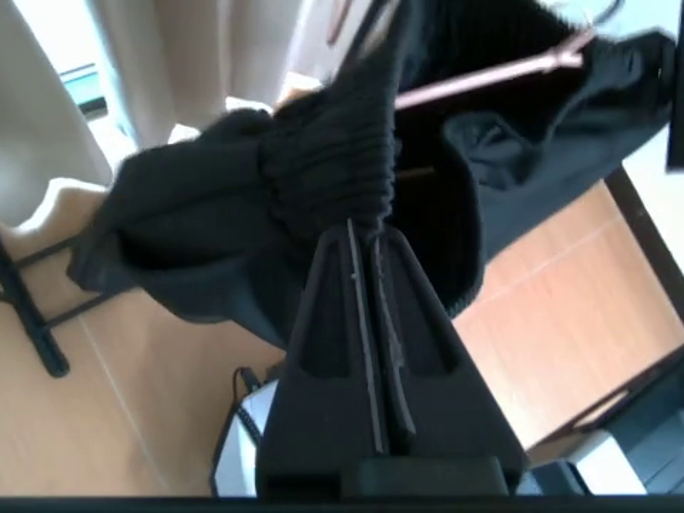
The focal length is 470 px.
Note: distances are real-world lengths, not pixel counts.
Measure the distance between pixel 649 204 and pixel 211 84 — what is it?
1432mm

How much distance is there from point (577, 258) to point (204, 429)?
1277 mm

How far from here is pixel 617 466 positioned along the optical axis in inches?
17.74

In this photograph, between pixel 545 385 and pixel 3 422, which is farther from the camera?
pixel 545 385

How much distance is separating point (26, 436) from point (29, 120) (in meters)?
0.75

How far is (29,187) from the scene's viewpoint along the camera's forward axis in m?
1.03

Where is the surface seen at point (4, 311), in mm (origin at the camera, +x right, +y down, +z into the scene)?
(-829, 135, 1105)

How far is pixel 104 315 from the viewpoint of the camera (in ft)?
3.81

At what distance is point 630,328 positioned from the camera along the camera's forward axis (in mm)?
1560

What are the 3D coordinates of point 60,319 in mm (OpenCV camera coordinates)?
(-681, 153, 1094)

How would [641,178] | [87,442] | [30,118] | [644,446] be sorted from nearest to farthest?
[644,446]
[30,118]
[87,442]
[641,178]

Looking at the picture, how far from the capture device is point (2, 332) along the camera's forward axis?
1.09 meters

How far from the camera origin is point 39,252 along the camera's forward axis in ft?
3.62

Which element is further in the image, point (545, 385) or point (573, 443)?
point (545, 385)

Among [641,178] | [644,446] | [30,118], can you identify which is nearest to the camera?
[644,446]

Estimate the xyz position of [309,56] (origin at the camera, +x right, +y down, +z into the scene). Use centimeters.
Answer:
(-8.5, -51.6, 119.5)

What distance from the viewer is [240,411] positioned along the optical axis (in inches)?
42.68

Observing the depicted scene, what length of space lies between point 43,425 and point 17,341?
0.21 meters

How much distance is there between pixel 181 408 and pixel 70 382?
0.28 metres

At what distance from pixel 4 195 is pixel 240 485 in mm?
802

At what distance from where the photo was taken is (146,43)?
0.79m

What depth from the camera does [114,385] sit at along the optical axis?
1142 millimetres

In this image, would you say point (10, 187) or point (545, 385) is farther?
point (545, 385)
